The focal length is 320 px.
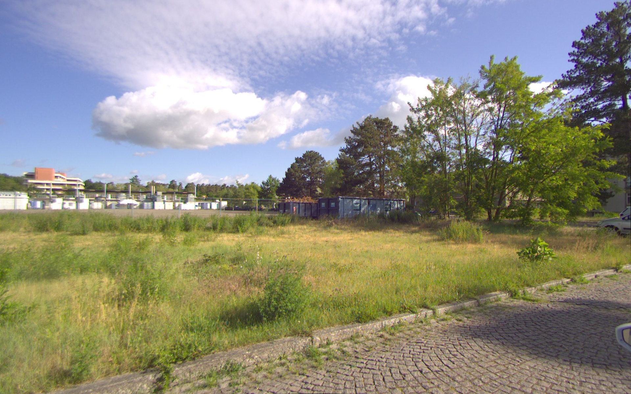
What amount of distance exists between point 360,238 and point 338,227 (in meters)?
4.11

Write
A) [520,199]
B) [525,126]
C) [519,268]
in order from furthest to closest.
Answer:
[520,199] → [525,126] → [519,268]

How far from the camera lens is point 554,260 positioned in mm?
7602

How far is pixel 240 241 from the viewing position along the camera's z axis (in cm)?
1037

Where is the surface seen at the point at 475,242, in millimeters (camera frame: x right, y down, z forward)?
(5915, 1557, 12144)

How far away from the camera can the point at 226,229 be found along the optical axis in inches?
603

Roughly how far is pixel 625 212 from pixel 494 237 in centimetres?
903

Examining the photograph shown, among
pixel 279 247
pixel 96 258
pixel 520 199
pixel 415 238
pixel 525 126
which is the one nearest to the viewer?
pixel 96 258

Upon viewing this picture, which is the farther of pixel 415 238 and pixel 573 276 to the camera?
pixel 415 238

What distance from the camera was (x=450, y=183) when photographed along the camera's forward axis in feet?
70.0

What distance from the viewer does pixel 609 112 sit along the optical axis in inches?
1143

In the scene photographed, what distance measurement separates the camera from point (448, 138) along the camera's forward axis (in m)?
23.4

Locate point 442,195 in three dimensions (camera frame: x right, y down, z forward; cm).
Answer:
(850, -28, 2205)

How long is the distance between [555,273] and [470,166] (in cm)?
1211

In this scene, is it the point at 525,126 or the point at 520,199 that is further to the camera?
the point at 520,199

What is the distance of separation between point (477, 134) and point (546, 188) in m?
9.90

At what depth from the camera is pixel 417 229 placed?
14.7m

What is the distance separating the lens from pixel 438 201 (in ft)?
71.5

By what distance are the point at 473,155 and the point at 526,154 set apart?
3.54 m

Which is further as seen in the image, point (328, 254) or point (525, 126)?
point (525, 126)

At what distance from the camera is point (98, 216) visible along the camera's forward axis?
47.7ft

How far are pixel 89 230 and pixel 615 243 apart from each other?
20292 mm

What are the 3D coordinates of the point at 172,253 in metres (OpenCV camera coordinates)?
(-3.69, 1.32, 8.19)
